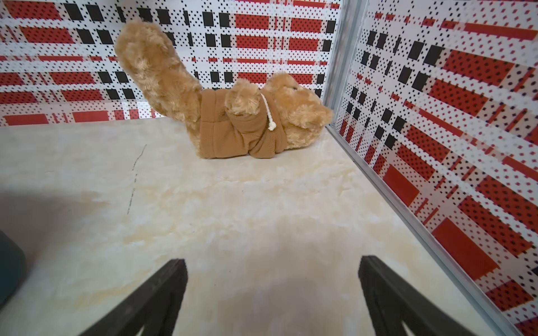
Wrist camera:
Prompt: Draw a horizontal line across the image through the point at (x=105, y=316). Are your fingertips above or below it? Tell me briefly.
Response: In the image, the fingertips are above the point at (x=105, y=316).

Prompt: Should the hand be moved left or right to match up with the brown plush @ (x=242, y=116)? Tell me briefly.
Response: Measured against the claw, the brown plush @ (x=242, y=116) lies left.

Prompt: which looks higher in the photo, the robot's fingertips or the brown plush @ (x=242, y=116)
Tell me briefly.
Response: In the photo, the brown plush @ (x=242, y=116) appears higher than the robot's fingertips.

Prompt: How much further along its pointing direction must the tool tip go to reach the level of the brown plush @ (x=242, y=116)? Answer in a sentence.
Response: Measured along the approach axis, the fingertips are short of the brown plush @ (x=242, y=116) by 179 millimetres.

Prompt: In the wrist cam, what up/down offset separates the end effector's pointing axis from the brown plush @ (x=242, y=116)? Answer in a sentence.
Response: The up/down move of the end effector in its own frame that lines it up with the brown plush @ (x=242, y=116) is 33 millimetres up.

